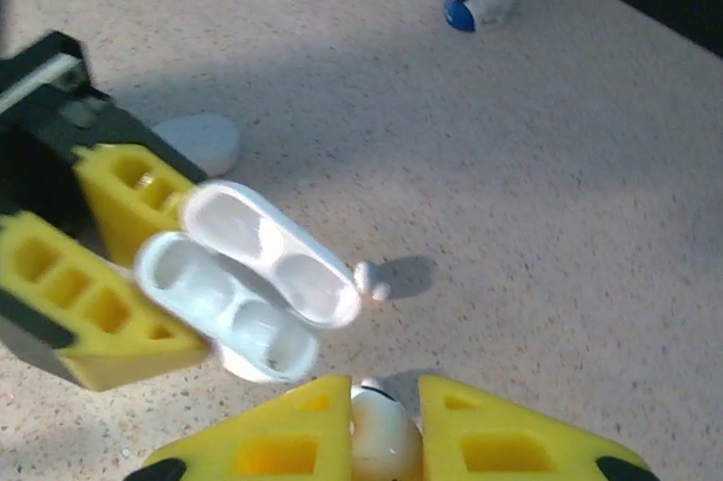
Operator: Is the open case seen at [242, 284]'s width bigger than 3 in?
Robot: no
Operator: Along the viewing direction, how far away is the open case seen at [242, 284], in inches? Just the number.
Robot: 6.1
